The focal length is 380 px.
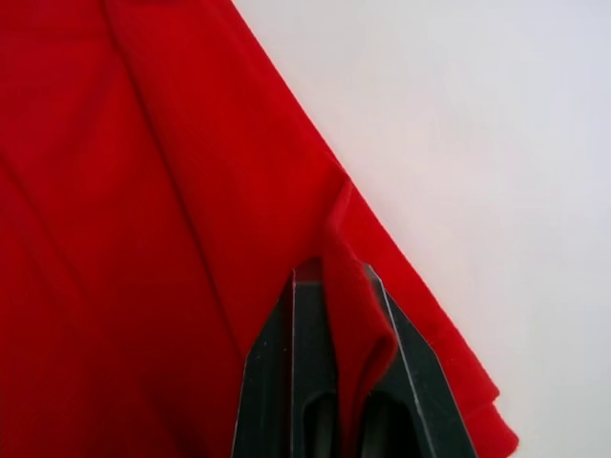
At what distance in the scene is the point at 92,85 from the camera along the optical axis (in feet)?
0.437

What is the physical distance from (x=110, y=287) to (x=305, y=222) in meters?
0.057

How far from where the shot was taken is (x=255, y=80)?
0.423ft

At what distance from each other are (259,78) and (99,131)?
5.7 centimetres

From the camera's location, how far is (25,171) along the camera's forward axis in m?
0.114

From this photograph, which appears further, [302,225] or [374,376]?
[302,225]

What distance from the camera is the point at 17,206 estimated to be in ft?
0.361

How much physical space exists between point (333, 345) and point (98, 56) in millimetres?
139

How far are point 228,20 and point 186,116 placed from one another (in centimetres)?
4.9

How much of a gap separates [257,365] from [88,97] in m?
0.120

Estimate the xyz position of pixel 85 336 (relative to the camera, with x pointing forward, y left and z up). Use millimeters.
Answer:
(96, 57, -29)

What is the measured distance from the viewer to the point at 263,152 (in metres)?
0.115

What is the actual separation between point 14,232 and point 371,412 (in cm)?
11.0

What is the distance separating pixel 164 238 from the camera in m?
0.111

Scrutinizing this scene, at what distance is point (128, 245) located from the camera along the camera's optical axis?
0.358 ft

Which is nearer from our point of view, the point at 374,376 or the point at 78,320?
the point at 374,376

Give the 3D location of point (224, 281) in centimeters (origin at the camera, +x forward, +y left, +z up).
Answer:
(10.0, 2.2, -1.5)

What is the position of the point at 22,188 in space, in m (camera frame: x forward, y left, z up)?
(0.112, 0.086, 0.012)

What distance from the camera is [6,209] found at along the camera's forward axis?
4.30 inches

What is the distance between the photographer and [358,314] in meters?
0.065

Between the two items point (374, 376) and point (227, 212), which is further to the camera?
point (227, 212)
